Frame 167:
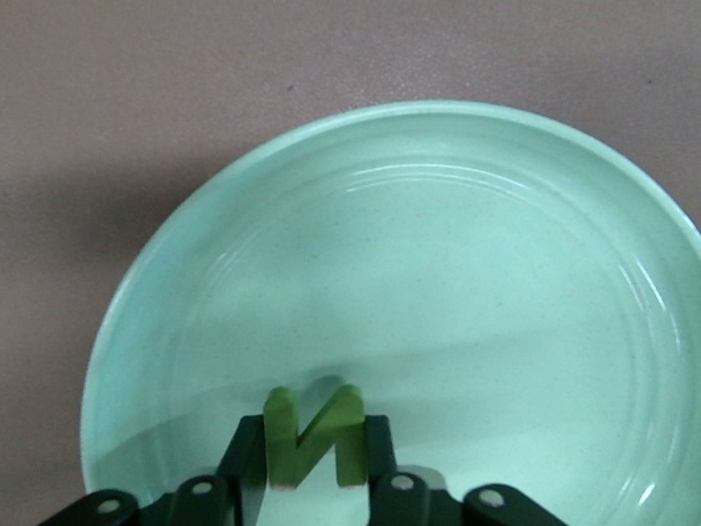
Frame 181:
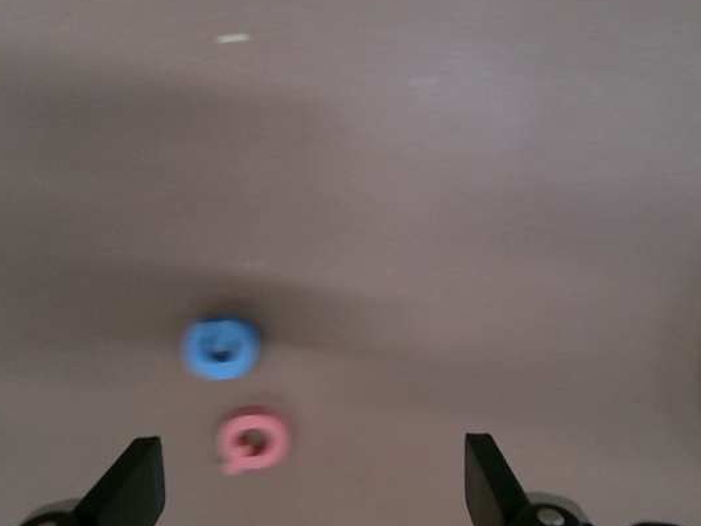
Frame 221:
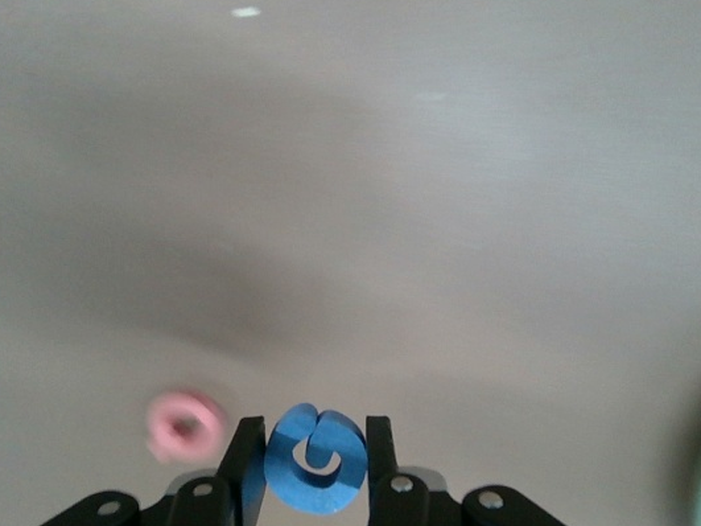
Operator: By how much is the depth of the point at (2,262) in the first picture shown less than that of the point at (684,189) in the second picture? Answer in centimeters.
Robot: 9.4
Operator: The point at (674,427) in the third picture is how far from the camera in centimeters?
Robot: 26.3
